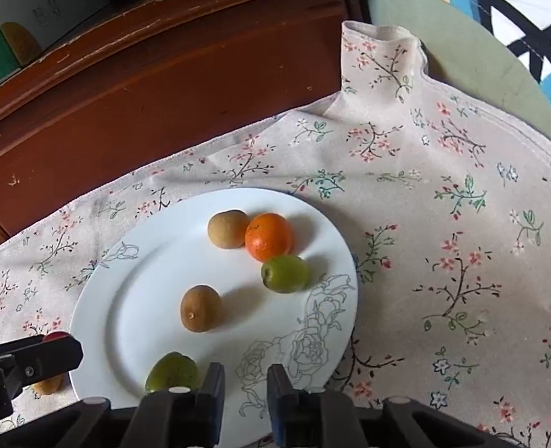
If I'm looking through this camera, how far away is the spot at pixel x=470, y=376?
17.4 centimeters
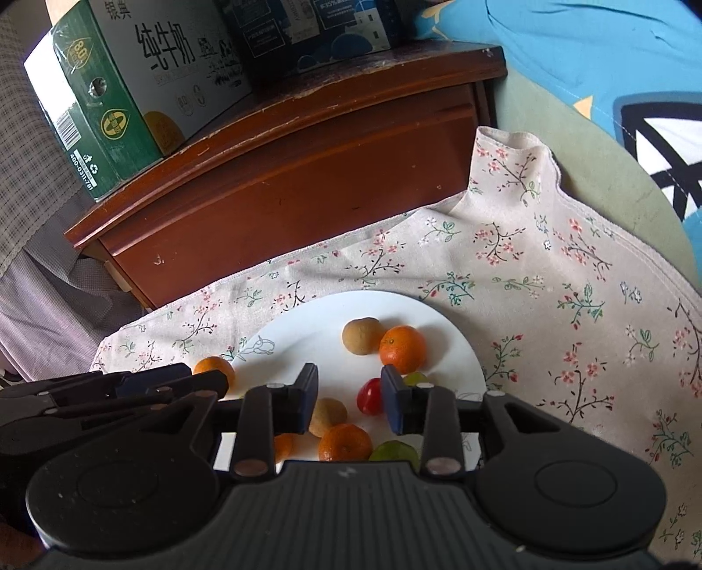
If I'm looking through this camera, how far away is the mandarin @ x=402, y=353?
20.7 centimeters
